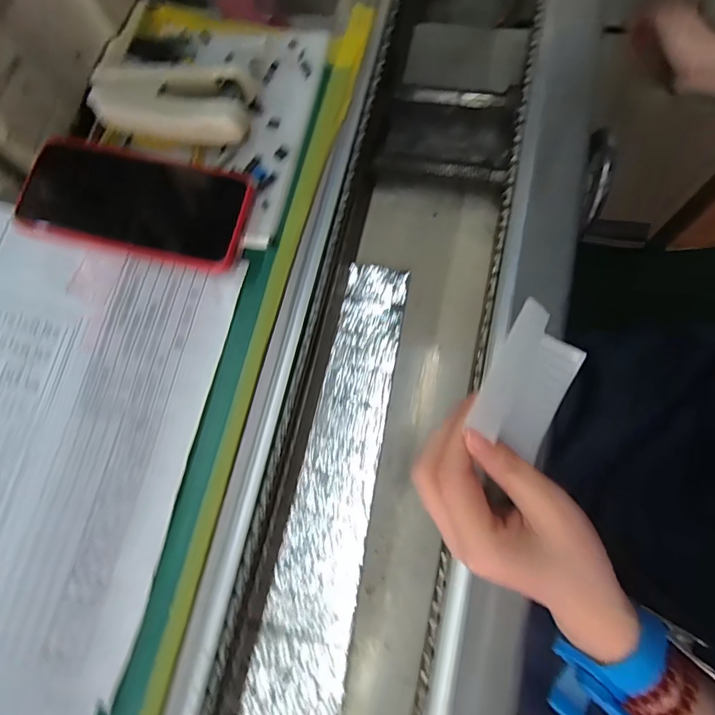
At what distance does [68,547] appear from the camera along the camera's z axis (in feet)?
0.976

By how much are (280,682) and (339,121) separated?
44.6 cm

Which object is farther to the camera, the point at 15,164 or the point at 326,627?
the point at 15,164

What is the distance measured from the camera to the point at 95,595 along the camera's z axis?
288mm

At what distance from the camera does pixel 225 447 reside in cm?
33.1

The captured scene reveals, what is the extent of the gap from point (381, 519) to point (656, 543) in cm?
25.1

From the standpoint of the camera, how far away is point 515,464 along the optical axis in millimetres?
219

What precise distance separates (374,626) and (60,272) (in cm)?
36.3

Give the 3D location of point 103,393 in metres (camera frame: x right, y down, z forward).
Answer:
(-0.177, 0.025, 0.317)

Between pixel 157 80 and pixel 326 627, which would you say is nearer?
pixel 157 80

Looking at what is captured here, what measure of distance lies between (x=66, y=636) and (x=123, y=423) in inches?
5.19

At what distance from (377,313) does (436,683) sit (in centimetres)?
28.6

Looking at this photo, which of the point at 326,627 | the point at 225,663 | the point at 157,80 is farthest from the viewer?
the point at 326,627

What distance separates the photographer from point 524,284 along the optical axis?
29.9 cm

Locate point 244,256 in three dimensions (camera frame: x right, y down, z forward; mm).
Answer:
(-84, -75, 340)

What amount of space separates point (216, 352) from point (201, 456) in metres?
0.076

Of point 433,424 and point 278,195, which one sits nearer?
point 278,195

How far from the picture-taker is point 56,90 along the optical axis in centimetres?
42.6

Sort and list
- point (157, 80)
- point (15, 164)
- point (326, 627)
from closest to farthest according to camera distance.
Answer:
point (157, 80)
point (326, 627)
point (15, 164)

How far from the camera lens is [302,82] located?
0.361 m

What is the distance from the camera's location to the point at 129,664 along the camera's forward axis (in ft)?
0.910

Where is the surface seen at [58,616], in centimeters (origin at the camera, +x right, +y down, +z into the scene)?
(-18.7, 16.2, 28.3)

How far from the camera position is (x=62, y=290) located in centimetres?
32.9
